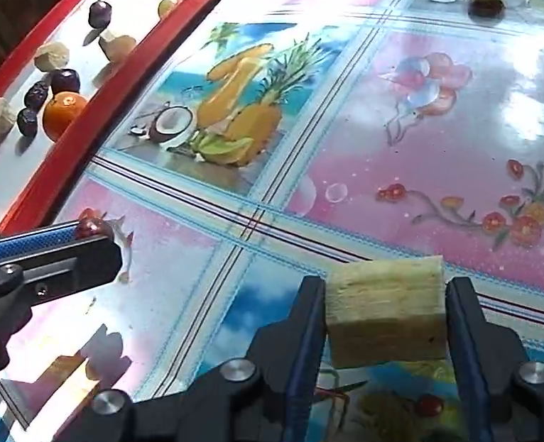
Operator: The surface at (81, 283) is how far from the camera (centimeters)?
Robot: 15.1 centimeters
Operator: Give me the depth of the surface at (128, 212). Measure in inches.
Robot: 9.3 inches
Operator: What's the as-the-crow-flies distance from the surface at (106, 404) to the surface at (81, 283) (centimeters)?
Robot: 8.6 centimeters
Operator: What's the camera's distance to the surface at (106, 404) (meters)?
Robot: 0.075 meters
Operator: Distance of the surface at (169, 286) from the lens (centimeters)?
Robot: 20.0 centimeters
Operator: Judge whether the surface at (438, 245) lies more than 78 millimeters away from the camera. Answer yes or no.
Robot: yes
